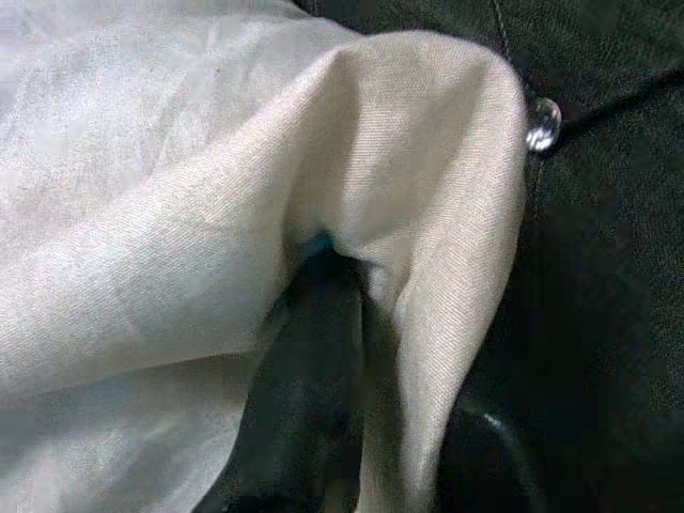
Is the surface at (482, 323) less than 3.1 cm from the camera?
Nope
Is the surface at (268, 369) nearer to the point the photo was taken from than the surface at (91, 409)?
Yep
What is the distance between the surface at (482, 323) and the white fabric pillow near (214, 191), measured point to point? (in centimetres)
4.3 cm
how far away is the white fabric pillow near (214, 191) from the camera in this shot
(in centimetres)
6.3 cm
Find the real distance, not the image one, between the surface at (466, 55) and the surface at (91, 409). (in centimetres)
9.6 cm
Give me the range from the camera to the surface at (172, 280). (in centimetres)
6.4 cm
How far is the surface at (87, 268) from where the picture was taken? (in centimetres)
6.5 cm
